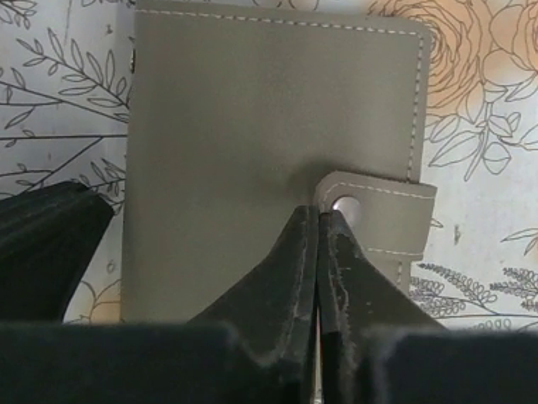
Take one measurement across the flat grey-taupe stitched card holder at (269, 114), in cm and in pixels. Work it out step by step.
True size ~ 7.7 cm
Edge pixels: (126, 159), (420, 172)
Apparent size = sqrt((420 - 126)**2 + (172 - 159)**2) = 294 px
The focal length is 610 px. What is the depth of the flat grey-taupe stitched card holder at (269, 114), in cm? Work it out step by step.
Depth = focal length * true size / apparent size = 610 * 7.7 / 294 = 16.0 cm
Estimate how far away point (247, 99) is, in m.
0.156
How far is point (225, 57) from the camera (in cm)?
15.4
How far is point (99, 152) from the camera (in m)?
0.166
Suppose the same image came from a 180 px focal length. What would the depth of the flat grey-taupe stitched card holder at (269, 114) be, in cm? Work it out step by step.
Depth = focal length * true size / apparent size = 180 * 7.7 / 294 = 4.7 cm
